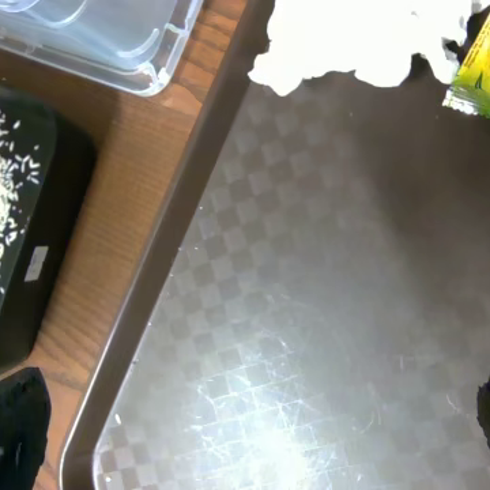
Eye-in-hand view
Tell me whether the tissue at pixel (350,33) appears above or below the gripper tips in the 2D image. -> Above
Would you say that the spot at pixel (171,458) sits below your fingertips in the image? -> Yes
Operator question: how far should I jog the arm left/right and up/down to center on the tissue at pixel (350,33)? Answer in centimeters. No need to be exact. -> Right by 4 cm and up by 8 cm
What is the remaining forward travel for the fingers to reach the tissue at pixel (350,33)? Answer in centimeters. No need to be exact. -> 16 cm
